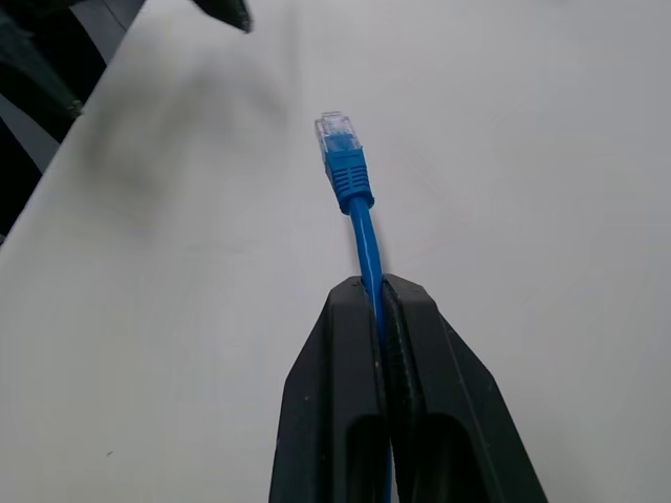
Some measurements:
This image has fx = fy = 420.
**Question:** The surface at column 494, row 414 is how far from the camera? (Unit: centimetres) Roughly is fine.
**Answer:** Close to 6 centimetres.

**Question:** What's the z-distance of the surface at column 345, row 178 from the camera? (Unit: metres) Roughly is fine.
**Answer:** The depth is 0.12 metres.

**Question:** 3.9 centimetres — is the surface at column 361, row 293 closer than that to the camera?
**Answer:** No

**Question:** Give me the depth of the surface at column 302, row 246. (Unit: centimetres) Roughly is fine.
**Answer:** Somewhere near 17 centimetres.

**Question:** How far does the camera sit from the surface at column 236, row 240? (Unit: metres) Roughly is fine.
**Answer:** About 0.17 metres from the camera.

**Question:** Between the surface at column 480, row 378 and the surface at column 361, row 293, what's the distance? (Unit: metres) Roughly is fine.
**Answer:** Estimated: 0.03 metres.

